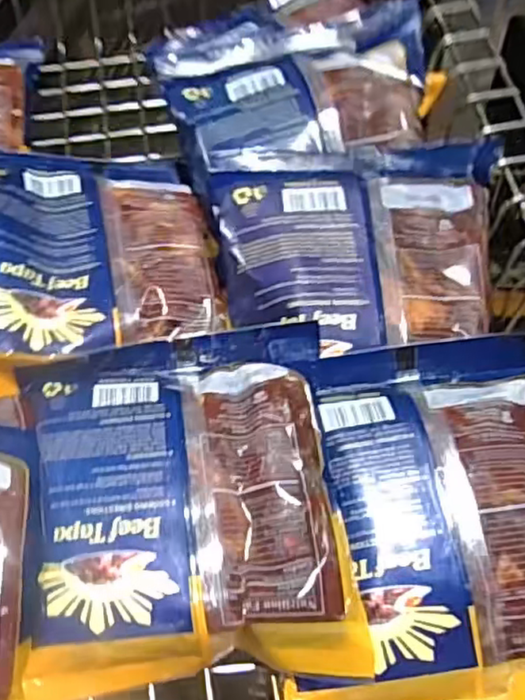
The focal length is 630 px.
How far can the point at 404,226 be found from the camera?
36.0 centimetres

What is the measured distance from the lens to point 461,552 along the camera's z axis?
25.6 cm

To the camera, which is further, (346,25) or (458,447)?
(346,25)

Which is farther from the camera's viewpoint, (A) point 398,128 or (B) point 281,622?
(A) point 398,128

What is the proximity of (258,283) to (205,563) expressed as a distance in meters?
0.15

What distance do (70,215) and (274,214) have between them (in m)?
0.11

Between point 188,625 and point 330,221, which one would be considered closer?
point 188,625

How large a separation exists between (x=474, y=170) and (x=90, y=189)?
0.20 m

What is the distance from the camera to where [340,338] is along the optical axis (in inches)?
12.67

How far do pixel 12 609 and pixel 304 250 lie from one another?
0.22m

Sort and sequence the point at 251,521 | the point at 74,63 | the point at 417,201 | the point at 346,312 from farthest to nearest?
1. the point at 74,63
2. the point at 417,201
3. the point at 346,312
4. the point at 251,521

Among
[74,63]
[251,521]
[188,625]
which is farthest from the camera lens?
[74,63]

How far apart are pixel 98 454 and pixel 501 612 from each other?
177mm

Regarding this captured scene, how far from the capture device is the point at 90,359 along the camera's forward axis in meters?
0.31

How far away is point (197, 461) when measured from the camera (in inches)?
10.66

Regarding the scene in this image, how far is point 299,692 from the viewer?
0.770 feet

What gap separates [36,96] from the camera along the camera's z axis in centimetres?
47.6

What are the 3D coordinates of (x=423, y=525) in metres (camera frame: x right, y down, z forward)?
(0.064, 0.074, 0.263)

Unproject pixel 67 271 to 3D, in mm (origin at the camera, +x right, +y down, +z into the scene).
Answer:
(-103, -37, 337)

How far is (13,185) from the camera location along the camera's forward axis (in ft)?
1.18

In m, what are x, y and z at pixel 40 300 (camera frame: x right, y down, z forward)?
(-0.112, -0.022, 0.319)

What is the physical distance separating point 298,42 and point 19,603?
36.4 cm

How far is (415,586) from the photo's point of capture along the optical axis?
0.816ft
